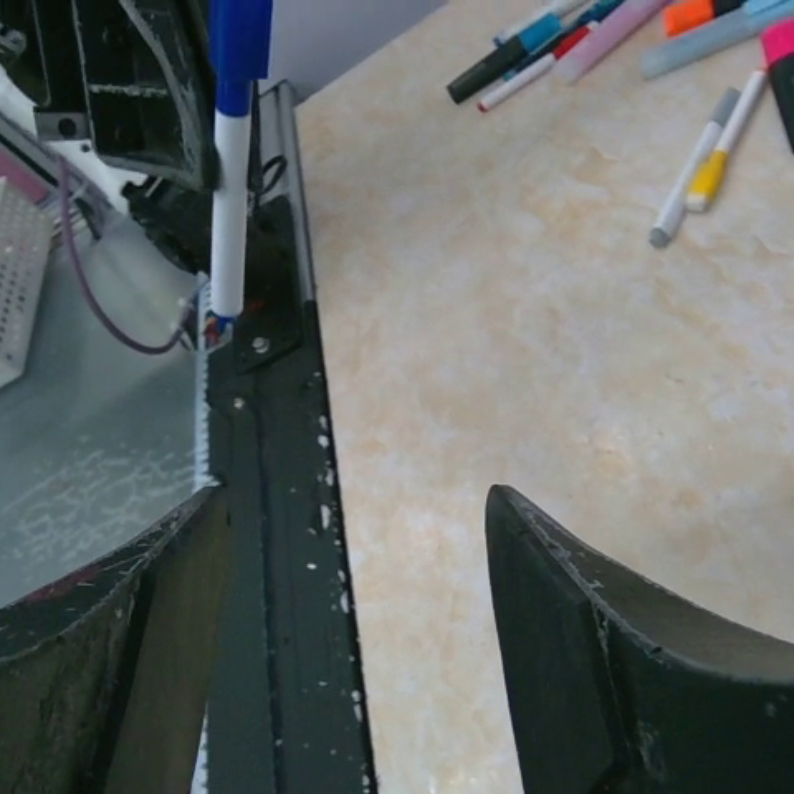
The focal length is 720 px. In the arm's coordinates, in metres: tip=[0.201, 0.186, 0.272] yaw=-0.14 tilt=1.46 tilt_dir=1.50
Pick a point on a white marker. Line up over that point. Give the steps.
White marker: at (672, 214)
Spot straight below the gripper: (645, 703)
Offset right in the picture: about 0.075 m
Offset up in the picture: about 0.283 m
Picture right, in the arm's axes = (cos(yaw), sin(yaw)) = (cos(-0.14), sin(-0.14)) = (0.990, -0.140)
Picture up, in the arm's axes = (-sin(yaw), cos(yaw)) = (0.140, 0.990)
Move = offset right * picture right + offset up * picture up = 0.075 * (0.990, -0.140) + 0.283 * (0.140, 0.990) = (0.114, 0.270) m
New position = tip + move = (0.201, 0.186) + (0.114, 0.270) = (0.315, 0.456) m
Distance to move = sqrt(0.114^2 + 0.270^2) = 0.293 m
Lined up before moving (within 0.02 m)? 0.293 >= 0.02, so no
